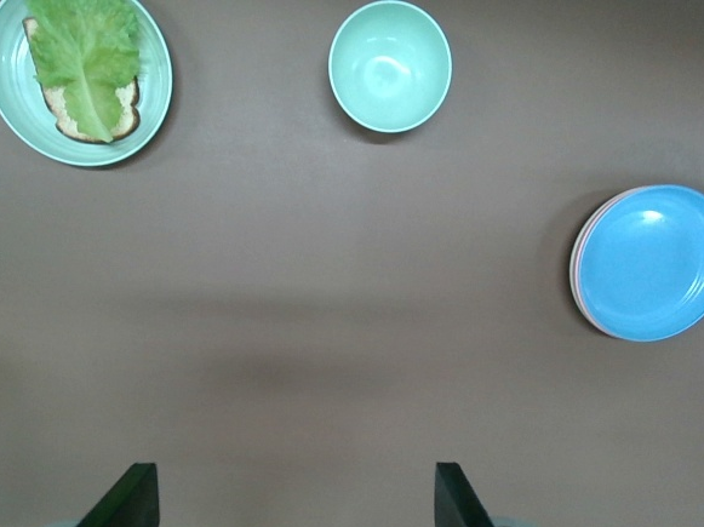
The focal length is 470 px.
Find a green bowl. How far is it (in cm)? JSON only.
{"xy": [389, 55], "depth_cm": 53.8}
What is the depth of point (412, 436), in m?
0.65
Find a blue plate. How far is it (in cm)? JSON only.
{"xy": [645, 255], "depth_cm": 60.7}
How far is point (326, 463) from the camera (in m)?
0.65
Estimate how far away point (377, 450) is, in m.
0.65
